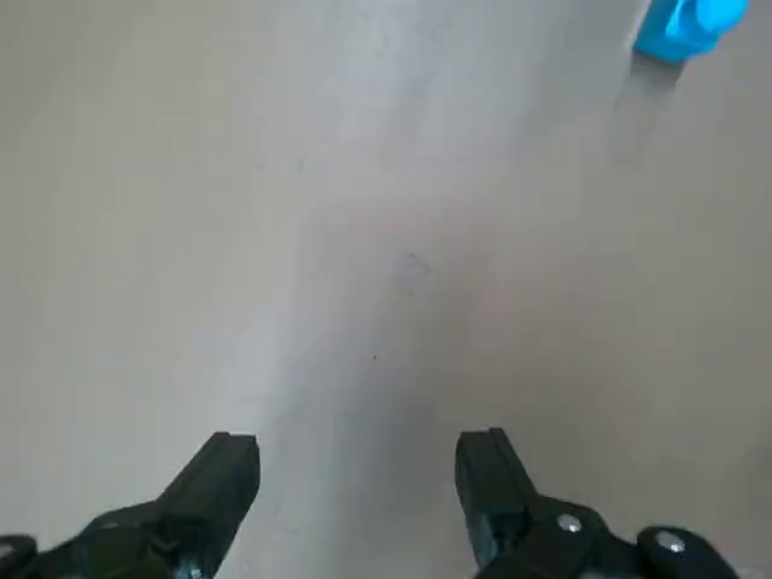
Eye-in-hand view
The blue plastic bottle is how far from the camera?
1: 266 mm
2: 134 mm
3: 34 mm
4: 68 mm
1
